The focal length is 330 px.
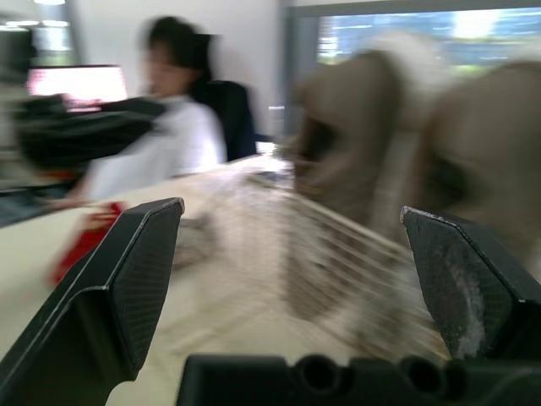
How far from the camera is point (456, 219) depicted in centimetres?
8.0

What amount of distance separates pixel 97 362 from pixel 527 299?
8.0cm

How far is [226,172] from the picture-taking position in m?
0.772

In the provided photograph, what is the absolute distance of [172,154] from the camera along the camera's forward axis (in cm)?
89.2

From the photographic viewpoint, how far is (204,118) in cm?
92.0

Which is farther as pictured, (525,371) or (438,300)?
(438,300)

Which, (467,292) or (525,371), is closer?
(525,371)

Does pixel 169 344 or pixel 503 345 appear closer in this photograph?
pixel 503 345

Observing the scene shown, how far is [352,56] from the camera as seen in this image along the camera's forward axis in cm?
21.2

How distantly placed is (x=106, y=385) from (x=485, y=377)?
0.222 feet

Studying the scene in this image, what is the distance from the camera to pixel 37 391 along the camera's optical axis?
0.173 feet

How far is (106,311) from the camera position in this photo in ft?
0.197

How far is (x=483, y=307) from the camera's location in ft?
0.214

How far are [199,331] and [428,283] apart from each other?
1.044 feet

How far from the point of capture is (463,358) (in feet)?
0.228

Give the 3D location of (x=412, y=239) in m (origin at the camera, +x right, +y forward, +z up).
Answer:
(0.042, 0.097, -0.011)

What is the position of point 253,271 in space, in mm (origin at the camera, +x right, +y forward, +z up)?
(-25, 441, -92)

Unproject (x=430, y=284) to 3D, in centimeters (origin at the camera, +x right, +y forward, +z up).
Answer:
(4.1, 8.4, -2.1)

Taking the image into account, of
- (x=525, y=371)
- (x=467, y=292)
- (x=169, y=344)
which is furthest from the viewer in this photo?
(x=169, y=344)

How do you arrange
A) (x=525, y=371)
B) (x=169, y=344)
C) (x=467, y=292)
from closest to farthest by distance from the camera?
(x=525, y=371), (x=467, y=292), (x=169, y=344)

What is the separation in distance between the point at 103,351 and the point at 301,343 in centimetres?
28.7

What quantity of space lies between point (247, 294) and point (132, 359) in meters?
0.342
